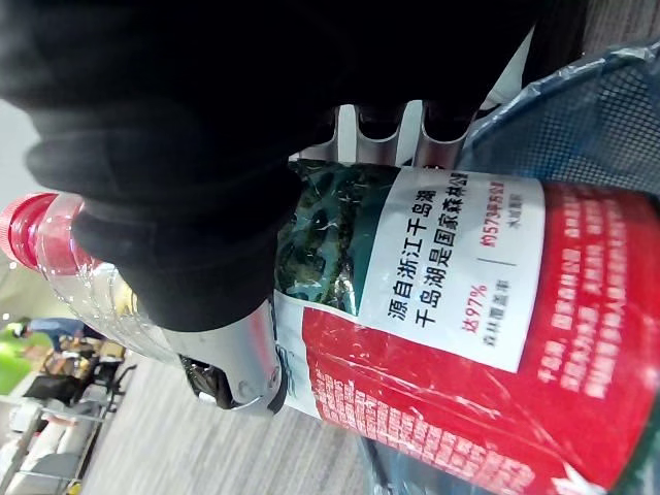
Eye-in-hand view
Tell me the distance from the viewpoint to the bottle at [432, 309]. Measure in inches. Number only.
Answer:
2.8
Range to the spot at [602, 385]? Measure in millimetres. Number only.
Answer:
60
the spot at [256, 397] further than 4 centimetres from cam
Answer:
yep
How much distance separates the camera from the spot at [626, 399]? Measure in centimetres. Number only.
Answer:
5.9
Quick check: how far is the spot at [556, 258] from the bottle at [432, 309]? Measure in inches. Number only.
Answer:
1.1
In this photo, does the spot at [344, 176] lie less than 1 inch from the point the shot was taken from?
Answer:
nope
